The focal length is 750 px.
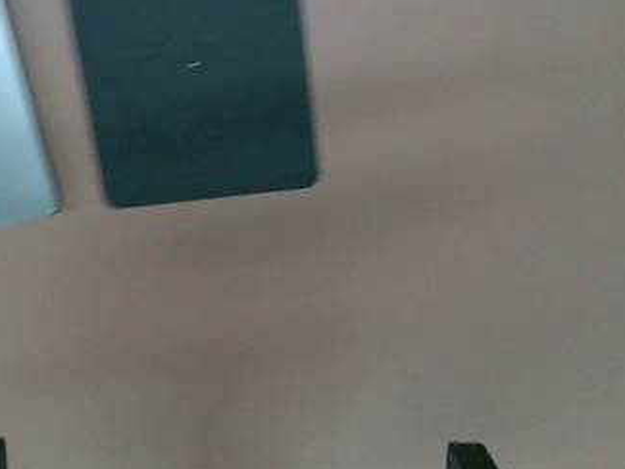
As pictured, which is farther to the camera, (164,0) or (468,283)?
(468,283)

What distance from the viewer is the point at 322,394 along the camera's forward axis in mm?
631

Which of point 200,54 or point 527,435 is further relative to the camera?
point 527,435

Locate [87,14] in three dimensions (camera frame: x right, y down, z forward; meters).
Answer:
(-0.156, -0.153, 0.500)

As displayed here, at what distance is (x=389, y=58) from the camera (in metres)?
0.528

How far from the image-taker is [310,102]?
0.536m

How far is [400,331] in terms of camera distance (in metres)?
0.613

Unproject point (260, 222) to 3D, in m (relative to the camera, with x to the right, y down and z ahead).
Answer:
(-0.040, -0.010, 0.568)

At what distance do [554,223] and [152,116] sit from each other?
31.7cm

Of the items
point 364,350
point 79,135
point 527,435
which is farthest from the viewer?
point 527,435

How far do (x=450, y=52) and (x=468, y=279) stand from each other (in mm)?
181

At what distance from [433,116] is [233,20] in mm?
161

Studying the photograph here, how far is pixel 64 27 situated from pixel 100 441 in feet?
1.130

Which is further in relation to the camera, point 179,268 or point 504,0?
point 179,268

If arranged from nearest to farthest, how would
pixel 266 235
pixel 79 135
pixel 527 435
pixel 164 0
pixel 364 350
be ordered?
pixel 164 0
pixel 79 135
pixel 266 235
pixel 364 350
pixel 527 435

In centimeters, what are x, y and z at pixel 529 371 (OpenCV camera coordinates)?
(17.9, 11.3, 63.6)

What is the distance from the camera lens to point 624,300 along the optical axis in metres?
0.616

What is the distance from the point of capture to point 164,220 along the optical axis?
56.2 centimetres

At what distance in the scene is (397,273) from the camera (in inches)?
23.37

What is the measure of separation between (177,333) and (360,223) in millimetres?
171

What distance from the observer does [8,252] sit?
22.19 inches

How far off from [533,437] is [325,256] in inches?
9.82

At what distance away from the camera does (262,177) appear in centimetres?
55.5
